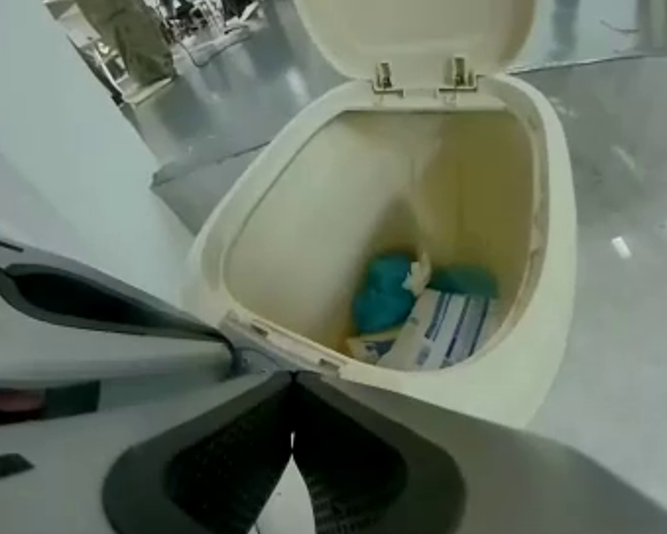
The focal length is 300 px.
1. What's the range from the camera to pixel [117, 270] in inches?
Estimated at 16.7 inches.
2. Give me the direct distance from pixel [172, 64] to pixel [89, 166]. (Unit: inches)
49.2 inches
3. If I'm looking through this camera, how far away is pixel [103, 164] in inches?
The depth is 15.7 inches.
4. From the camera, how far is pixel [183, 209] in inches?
Somewhere near 21.2 inches.
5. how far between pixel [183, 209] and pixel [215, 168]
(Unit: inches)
Straight line: 5.6 inches.
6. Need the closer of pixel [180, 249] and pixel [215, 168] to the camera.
Pixel [215, 168] sits closer.
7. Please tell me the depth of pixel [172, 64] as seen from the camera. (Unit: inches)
Roughly 45.5 inches from the viewpoint.
